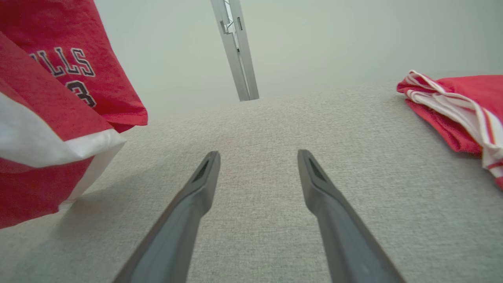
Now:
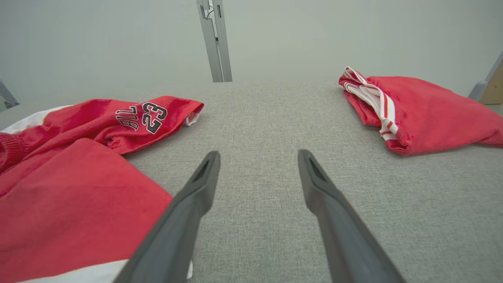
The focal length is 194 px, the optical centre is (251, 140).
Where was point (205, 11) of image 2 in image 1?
[225, 26]
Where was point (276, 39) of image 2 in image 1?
[303, 44]
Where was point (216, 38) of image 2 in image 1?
[238, 50]
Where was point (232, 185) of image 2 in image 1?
[283, 260]
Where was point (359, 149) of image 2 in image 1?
[458, 192]
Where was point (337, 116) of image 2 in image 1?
[409, 138]
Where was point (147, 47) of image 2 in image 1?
[171, 70]
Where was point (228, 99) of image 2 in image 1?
[260, 124]
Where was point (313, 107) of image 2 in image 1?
[371, 127]
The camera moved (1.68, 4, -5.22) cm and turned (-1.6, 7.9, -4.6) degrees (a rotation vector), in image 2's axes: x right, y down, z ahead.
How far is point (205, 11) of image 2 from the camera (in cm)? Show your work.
Same point in image 1: (225, 26)
Lens distortion: small
With the camera's turn undone = (225, 26) rotated by (1.6, -7.9, 4.6) degrees = (206, 13)
Parallax in y = 13 - 11 = 2 px, too small to triangulate
Estimated depth ≈ 61.5 cm
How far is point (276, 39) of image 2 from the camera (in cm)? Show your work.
Same point in image 1: (303, 44)
Lens distortion: small
With the camera's turn undone = (303, 44) rotated by (1.6, -7.9, 4.6) degrees = (283, 44)
Parallax in x = 283 - 276 = 7 px, too small to triangulate
Estimated depth ≈ 65.1 cm
